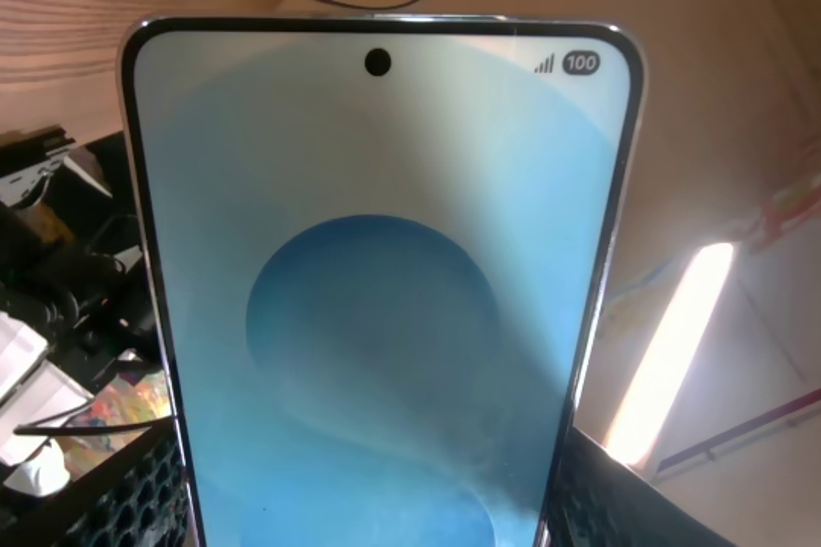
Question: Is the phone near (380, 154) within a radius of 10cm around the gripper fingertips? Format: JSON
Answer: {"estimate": true}

